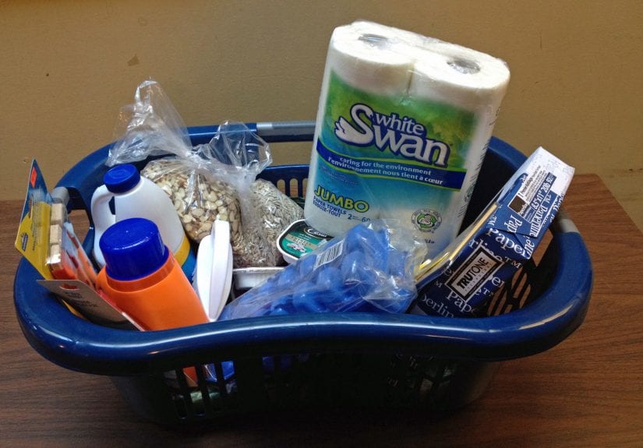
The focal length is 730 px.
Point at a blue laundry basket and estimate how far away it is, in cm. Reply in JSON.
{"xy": [318, 340], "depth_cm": 70.6}
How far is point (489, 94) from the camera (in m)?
0.803
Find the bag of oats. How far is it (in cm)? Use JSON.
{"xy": [207, 177], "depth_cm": 97.1}
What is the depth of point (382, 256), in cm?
80.2
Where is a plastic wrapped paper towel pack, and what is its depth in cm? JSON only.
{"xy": [400, 129], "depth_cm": 85.3}
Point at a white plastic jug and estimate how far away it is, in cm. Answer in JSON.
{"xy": [139, 206], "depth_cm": 86.8}
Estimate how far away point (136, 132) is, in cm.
99.7
